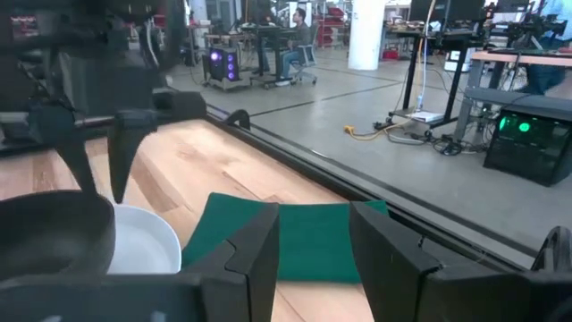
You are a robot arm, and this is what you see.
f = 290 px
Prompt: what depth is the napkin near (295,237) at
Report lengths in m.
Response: 0.329 m

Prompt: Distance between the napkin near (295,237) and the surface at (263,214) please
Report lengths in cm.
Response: 24.8 cm

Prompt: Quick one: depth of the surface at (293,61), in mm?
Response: 4707 mm

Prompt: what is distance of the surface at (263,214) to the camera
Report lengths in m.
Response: 0.091 m

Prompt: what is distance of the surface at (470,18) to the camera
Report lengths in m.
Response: 2.328 m

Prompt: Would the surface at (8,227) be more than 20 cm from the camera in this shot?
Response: yes

